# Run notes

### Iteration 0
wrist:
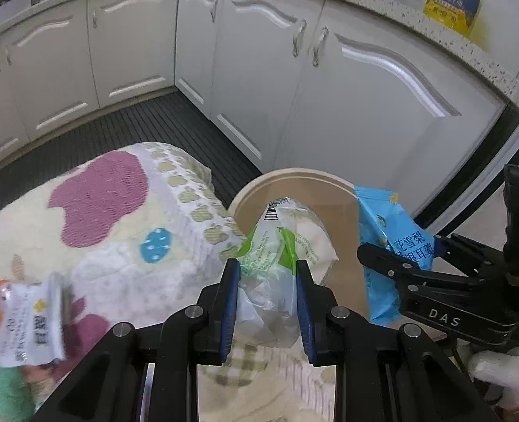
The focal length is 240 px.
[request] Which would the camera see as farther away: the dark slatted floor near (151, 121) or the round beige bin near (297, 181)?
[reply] The dark slatted floor
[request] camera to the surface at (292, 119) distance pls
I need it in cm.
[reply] Around 66.6 centimeters
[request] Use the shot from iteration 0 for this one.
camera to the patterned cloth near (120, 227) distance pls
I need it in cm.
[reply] Around 20.4 centimeters
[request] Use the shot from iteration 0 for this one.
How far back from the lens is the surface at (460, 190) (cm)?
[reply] Around 36.2 centimeters

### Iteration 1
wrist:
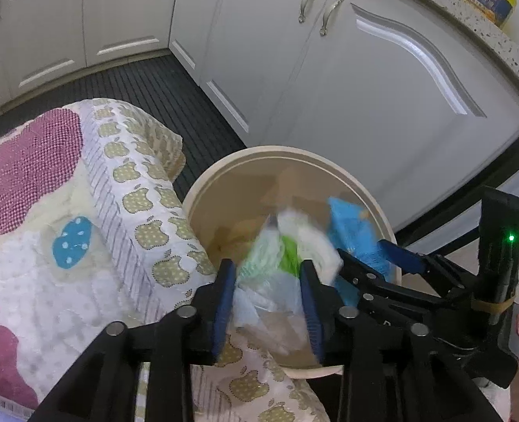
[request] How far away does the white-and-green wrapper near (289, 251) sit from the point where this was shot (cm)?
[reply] Around 13.2 centimeters

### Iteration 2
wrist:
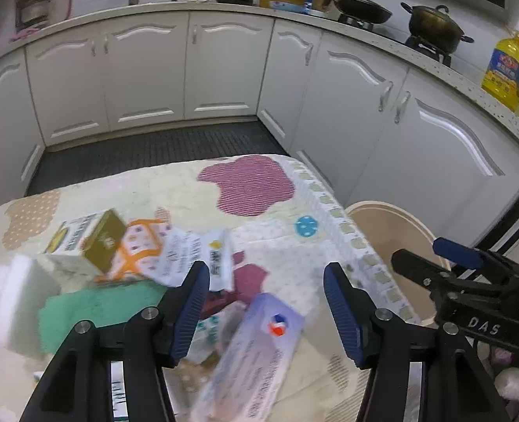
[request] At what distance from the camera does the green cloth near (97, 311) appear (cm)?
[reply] Around 14.1 centimeters
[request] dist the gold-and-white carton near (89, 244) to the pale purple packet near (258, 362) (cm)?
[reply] Around 15.5 centimeters
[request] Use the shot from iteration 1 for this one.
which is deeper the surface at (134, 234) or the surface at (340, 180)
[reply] The surface at (340, 180)

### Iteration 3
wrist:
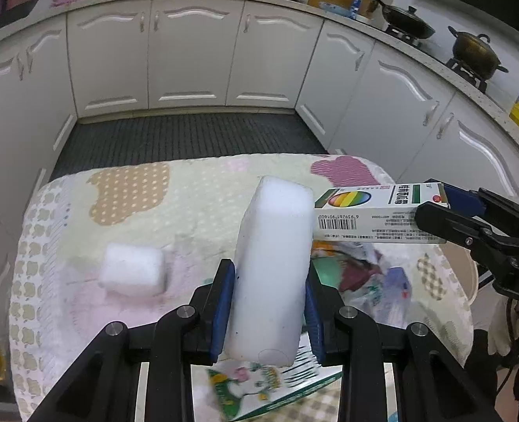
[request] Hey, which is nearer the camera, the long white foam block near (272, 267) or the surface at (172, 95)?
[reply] The long white foam block near (272, 267)
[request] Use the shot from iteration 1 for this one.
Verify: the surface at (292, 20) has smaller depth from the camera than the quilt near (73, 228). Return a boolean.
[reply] False
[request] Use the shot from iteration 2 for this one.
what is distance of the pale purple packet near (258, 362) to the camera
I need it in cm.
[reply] Around 15.5 centimeters
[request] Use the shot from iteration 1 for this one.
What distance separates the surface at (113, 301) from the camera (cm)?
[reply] Around 11.2 centimeters
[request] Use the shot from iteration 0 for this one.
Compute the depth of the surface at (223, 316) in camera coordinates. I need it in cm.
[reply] Around 7.9 centimeters
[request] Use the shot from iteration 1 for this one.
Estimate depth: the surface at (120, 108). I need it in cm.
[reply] Around 18.3 centimeters
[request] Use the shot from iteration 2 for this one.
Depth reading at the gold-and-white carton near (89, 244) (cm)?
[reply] Around 15.1 centimeters
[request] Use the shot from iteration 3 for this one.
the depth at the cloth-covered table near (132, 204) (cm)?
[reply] Around 25.8 centimeters
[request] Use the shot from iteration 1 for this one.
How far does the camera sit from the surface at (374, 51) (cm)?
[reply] Around 33.8 centimeters
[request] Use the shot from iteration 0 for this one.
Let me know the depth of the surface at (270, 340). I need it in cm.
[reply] Around 11.7 centimeters
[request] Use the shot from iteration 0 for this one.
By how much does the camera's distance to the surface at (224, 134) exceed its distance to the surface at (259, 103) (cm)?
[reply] Around 25.7 centimeters
